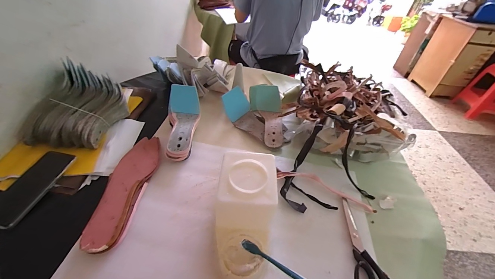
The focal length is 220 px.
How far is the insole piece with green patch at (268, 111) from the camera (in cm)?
63.9
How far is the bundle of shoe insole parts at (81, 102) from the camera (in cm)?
56.1
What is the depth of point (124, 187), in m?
0.45
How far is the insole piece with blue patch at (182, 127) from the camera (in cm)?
57.1
